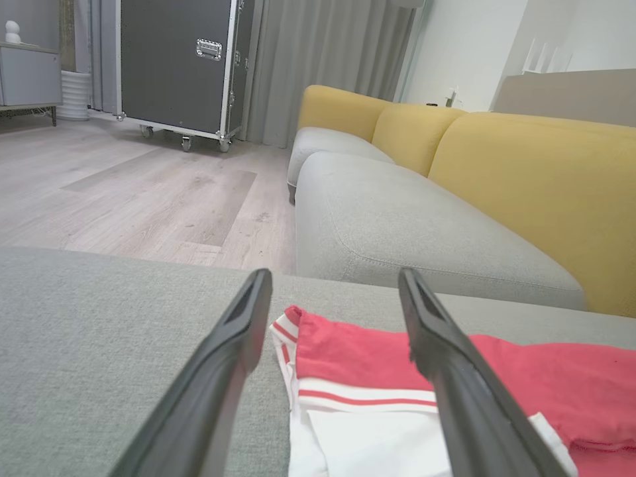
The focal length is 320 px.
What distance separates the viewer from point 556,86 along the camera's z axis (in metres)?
1.270

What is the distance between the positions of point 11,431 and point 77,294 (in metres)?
0.130

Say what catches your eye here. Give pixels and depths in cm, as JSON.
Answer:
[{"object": "garment", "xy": [353, 351], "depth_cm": 20.4}, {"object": "yellow backrest", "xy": [603, 199], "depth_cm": 67.4}, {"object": "black case", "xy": [174, 60], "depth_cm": 214.2}]

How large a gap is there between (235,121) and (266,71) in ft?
2.647

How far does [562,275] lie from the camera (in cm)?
64.1

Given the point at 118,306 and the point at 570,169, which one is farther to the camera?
the point at 570,169

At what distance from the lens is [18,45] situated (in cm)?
183.2

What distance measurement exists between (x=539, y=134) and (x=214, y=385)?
3.753 ft

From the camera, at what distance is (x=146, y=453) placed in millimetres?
55

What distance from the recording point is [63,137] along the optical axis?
2056 mm

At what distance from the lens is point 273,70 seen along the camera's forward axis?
3.190 m

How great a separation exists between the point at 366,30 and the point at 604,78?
2.579 metres

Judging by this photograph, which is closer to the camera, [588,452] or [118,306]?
[588,452]

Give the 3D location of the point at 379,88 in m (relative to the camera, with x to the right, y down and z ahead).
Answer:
(0.626, -1.533, 3.338)

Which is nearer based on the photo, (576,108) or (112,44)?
(576,108)

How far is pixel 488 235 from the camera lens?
2.326 ft

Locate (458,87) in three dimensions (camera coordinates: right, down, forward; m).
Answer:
(0.894, -0.968, 2.053)

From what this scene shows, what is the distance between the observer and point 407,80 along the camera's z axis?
3031mm
